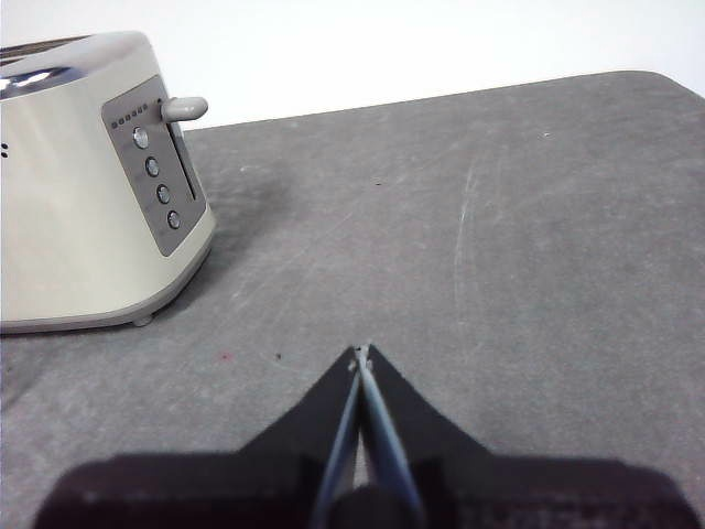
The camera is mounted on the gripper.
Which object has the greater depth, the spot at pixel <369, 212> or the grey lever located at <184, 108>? spot at pixel <369, 212>
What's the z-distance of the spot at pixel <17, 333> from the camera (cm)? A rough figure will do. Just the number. 37
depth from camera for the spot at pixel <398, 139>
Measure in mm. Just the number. 617
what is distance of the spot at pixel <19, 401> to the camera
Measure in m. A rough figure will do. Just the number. 0.32
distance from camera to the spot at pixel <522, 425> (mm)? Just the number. 249
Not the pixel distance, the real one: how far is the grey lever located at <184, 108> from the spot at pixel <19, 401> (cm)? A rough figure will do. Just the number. 22
